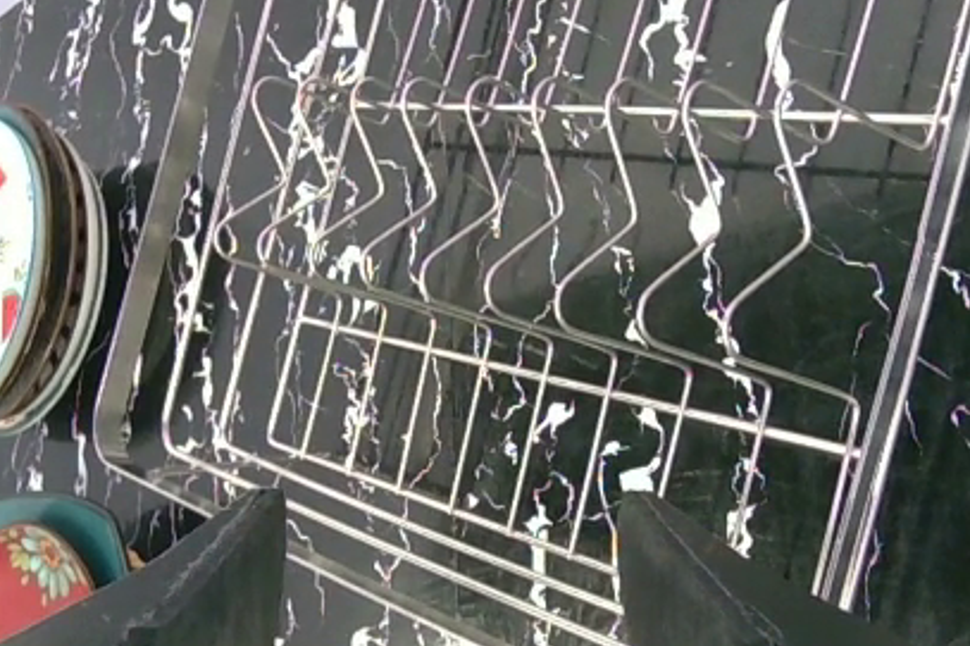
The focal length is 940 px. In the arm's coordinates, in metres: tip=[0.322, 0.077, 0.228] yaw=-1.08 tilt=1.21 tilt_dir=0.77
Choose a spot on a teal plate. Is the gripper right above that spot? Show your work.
Teal plate: at (72, 518)
Going straight down, the gripper lands at: (839, 566)
Error right in the image ≈ -0.373 m
Error up in the image ≈ 0.038 m
Image right, in the arm's axes = (cos(yaw), sin(yaw)) = (cos(-1.08), sin(-1.08)) = (0.471, -0.882)
Image up, in the arm's axes = (-sin(yaw), cos(yaw)) = (0.882, 0.471)
Move = error right × image right + error up × image up = -0.373 × (0.471, -0.882) + 0.038 × (0.882, 0.471) = (-0.142, 0.347) m
Goal = tip + move = (0.322, 0.077) + (-0.142, 0.347) = (0.180, 0.424) m
Distance to move = √((-0.142)² + 0.347²) = 0.375 m
Lined up (within 0.02 m)? 0.375 ≥ 0.02, so no
